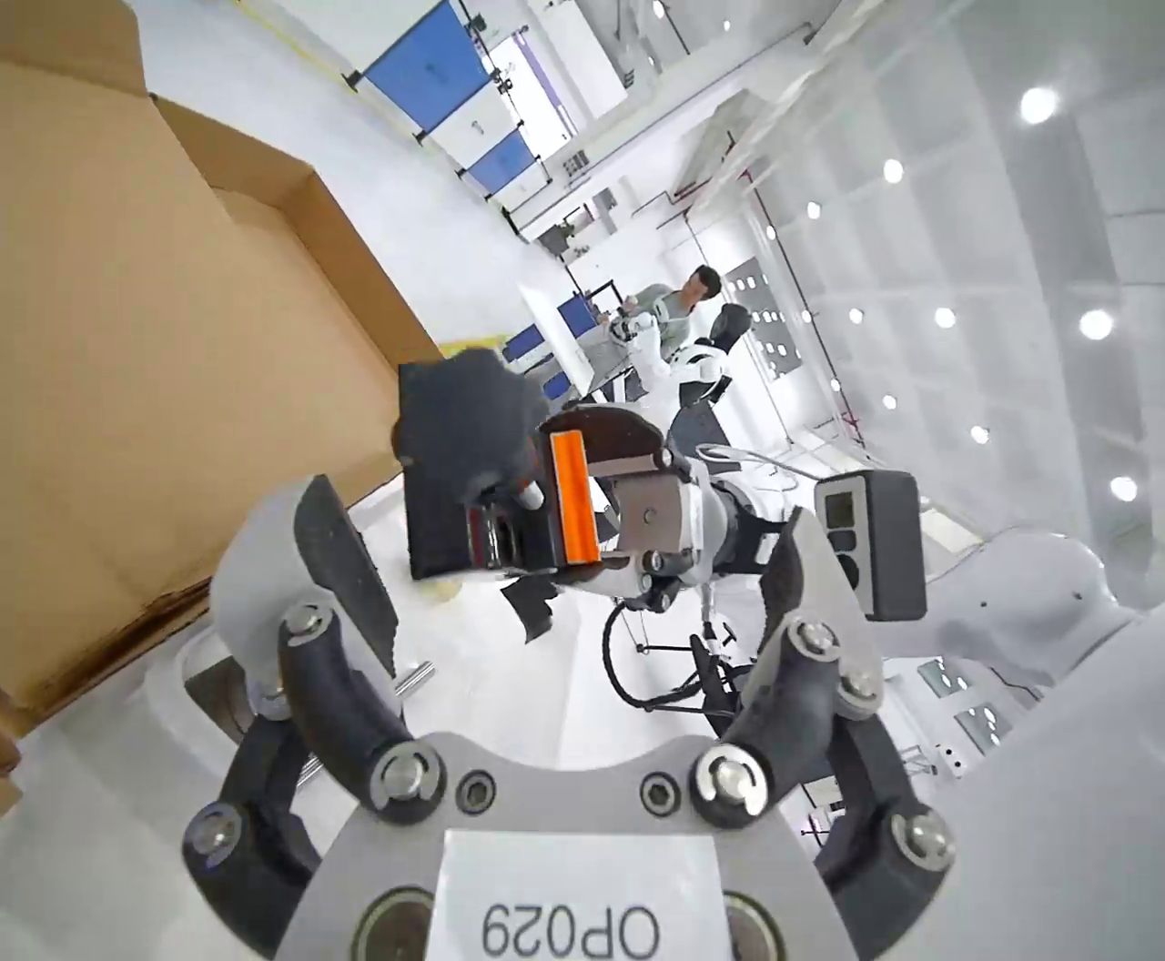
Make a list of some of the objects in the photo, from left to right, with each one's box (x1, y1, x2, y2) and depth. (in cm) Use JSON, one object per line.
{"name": "blue partition panel", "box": [364, 2, 489, 132], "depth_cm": 381.1}
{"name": "blue partition panel", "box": [468, 129, 534, 194], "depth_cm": 524.5}
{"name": "blue partition panel", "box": [502, 325, 544, 361], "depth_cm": 377.4}
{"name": "blue partition panel", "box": [558, 295, 597, 339], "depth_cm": 332.1}

